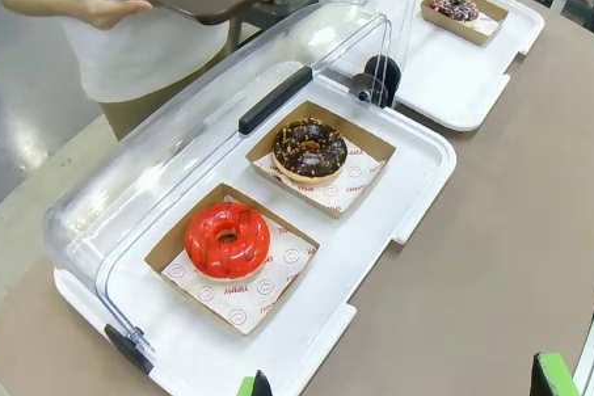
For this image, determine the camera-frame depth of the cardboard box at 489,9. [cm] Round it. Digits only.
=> 85
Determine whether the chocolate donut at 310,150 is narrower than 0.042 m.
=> no
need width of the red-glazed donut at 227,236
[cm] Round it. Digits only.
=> 9
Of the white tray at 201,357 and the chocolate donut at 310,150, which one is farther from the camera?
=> chocolate donut
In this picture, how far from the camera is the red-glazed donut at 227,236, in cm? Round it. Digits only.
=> 50
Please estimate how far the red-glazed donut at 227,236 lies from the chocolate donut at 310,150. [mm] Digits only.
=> 155
